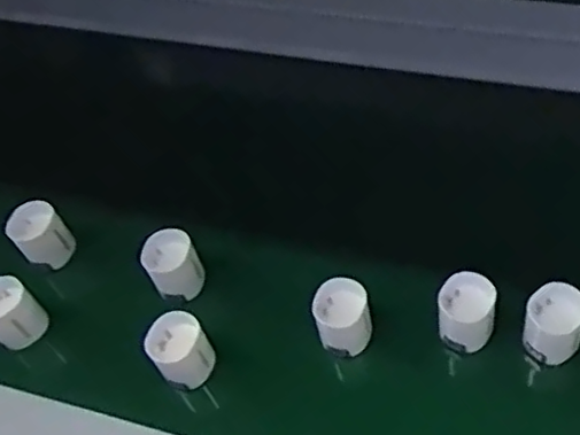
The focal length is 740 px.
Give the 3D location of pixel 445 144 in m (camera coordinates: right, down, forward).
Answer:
(0.125, -0.060, 0.588)

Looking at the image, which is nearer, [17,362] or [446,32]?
[17,362]

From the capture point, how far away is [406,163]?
0.58 meters

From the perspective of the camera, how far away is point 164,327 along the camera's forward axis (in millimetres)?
410

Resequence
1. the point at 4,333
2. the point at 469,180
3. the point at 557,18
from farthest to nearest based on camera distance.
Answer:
the point at 469,180 > the point at 557,18 > the point at 4,333

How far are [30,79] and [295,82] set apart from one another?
0.26 m

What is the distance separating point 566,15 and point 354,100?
176 mm

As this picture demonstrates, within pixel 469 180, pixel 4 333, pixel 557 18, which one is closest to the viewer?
pixel 4 333

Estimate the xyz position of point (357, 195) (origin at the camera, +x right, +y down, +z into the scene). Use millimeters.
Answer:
(55, -18, 591)

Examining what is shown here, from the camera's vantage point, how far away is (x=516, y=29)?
21.63 inches

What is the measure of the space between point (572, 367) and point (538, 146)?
0.770 ft

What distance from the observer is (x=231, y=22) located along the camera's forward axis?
1.922 ft

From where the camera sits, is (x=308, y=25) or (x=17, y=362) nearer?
(x=17, y=362)

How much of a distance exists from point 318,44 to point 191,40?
10.5 centimetres

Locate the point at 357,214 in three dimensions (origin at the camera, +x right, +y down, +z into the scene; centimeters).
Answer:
(5.5, -0.3, 59.7)

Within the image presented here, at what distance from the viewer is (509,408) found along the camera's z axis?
16.33 inches

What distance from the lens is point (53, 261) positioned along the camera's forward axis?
47.3 cm

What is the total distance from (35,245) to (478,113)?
1.113ft

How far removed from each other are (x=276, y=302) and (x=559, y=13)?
1.008 feet

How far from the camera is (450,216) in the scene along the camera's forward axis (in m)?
0.61

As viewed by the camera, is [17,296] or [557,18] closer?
[17,296]

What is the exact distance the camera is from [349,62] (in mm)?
570

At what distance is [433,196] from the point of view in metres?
0.60
